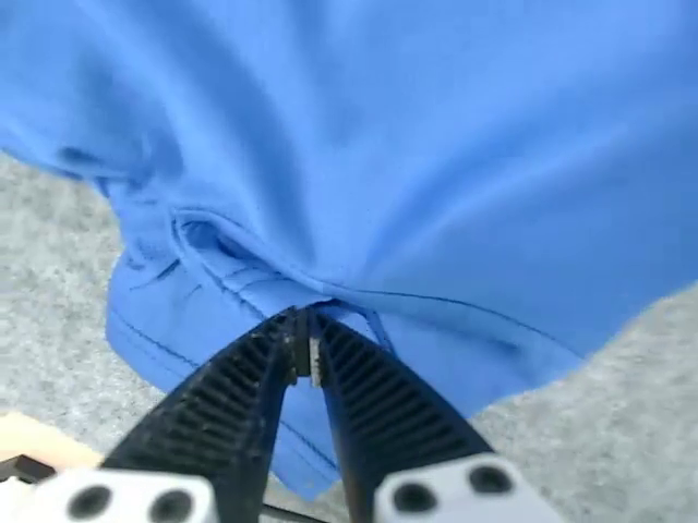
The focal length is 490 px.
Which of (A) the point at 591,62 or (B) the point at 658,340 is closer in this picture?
(A) the point at 591,62

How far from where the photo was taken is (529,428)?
182 mm

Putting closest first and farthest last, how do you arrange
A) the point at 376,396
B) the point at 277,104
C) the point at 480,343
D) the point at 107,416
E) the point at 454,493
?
the point at 454,493 < the point at 376,396 < the point at 277,104 < the point at 480,343 < the point at 107,416

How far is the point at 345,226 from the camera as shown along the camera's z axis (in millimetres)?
133

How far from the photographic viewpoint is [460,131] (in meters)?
0.122

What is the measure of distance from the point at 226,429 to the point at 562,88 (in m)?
0.104

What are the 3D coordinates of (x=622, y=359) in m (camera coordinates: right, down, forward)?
(0.094, 0.035, 0.168)

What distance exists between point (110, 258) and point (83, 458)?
0.092 m

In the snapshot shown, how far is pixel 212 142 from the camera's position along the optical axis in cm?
12.3

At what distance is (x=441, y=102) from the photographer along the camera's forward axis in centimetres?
12.0

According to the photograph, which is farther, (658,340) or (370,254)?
(658,340)

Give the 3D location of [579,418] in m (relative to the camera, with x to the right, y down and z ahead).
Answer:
(0.085, 0.059, 0.179)

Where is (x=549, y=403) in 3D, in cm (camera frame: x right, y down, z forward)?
(7.3, 5.3, 17.7)

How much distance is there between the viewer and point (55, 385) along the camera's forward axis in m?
0.177

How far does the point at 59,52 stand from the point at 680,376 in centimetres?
20.8

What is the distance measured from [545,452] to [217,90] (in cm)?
17.0

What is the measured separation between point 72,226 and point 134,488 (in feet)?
0.334

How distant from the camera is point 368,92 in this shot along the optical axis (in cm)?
12.0

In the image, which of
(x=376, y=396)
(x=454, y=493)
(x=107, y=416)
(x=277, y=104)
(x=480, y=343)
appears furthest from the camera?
(x=107, y=416)

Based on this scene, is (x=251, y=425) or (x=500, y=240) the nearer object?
(x=251, y=425)

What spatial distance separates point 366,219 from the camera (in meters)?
0.132

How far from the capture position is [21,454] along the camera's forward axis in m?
0.195

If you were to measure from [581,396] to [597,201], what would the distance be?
8.3cm
